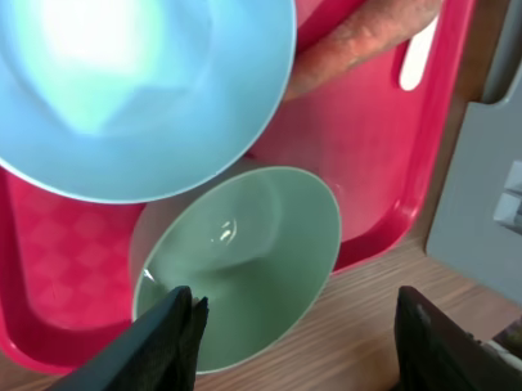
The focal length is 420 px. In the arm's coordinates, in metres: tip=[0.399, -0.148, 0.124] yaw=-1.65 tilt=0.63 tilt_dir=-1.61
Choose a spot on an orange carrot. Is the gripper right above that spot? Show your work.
Orange carrot: pixel (403, 7)
Spot straight below the gripper: (142, 149)
Error right in the picture ≈ 0.148 m
Error up in the picture ≈ 0.052 m
Picture right, in the arm's axes = (cos(yaw), sin(yaw)) = (cos(-1.65), sin(-1.65)) = (-0.079, -0.997)
Picture up, in the arm's axes = (-sin(yaw), cos(yaw)) = (0.997, -0.079)
Move = error right × picture right + error up × picture up = 0.148 × (-0.079, -0.997) + 0.052 × (0.997, -0.079) = (0.040, -0.152) m
New position = tip + move = (0.399, -0.148) + (0.040, -0.152) = (0.439, -0.300) m
Length of the move = √(0.040² + (-0.152)²) = 0.157 m
Lined up (within 0.02 m)? 0.157 ≥ 0.02, so no
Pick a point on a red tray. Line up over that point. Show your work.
Red tray: pixel (356, 133)
Spot straight below the gripper: (142, 149)
Error right in the picture ≈ 0.151 m
Error up in the picture ≈ -0.034 m, after correcting for the viewing angle (in raw pixels, the point is above the landing spot)
Picture right, in the arm's axes = (cos(yaw), sin(yaw)) = (cos(-1.65), sin(-1.65)) = (-0.079, -0.997)
Picture up, in the arm's axes = (-sin(yaw), cos(yaw)) = (0.997, -0.079)
Move = error right × picture right + error up × picture up = 0.151 × (-0.079, -0.997) + (-0.034) × (0.997, -0.079) = (-0.046, -0.148) m
New position = tip + move = (0.399, -0.148) + (-0.046, -0.148) = (0.353, -0.296) m
Length of the move = √((-0.046)² + (-0.148)²) = 0.155 m
Lined up before the move (within 0.02 m)? 0.155 ≥ 0.02, so no
